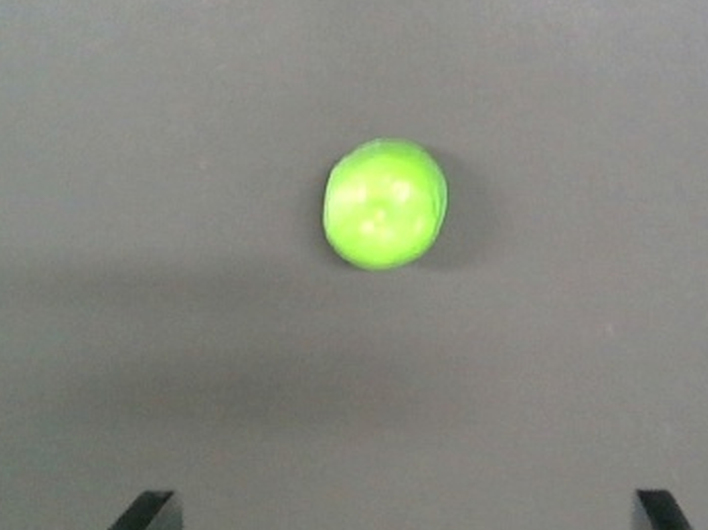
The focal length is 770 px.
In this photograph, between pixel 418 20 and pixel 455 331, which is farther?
pixel 455 331

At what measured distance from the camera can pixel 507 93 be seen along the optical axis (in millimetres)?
470

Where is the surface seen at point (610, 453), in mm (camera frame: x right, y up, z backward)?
(178, -131, -517)

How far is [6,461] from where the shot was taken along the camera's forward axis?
1.876 ft

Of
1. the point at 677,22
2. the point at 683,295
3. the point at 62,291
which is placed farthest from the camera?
the point at 62,291

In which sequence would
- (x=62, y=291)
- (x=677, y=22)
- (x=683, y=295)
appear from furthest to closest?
(x=62, y=291) → (x=683, y=295) → (x=677, y=22)

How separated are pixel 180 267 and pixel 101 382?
0.101 meters

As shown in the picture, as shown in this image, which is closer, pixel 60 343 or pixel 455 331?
pixel 455 331

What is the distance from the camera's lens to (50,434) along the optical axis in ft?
1.846

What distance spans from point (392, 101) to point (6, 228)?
0.268 metres

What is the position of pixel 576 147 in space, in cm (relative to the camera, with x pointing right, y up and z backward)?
(14.1, 7.5, -47.3)

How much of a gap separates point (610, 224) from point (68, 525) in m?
0.438

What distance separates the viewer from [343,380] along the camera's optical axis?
1.731ft

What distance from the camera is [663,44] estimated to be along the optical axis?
451 millimetres

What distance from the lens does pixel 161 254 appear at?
20.53 inches

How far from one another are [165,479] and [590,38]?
0.416 metres

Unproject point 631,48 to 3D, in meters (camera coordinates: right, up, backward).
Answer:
(0.171, 0.134, -0.453)

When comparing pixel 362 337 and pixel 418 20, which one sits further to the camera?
pixel 362 337

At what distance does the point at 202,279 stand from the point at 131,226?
5.7cm

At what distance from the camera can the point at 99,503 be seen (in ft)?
1.875

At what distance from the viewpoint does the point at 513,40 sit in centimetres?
46.2

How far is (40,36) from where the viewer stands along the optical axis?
1.629 ft

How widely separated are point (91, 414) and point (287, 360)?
0.472ft
